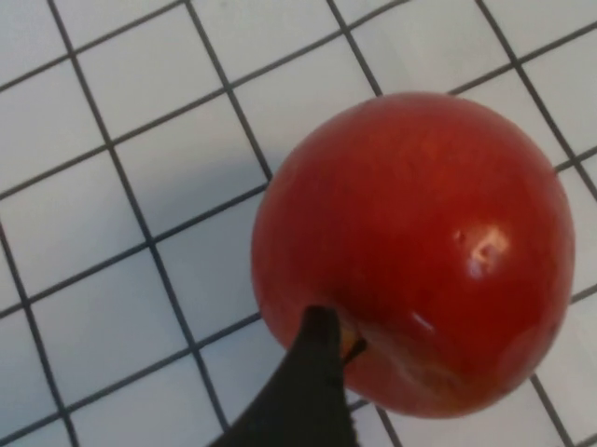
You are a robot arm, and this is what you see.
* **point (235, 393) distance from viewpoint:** 196 mm
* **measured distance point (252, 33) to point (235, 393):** 133 mm
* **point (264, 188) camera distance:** 206 mm
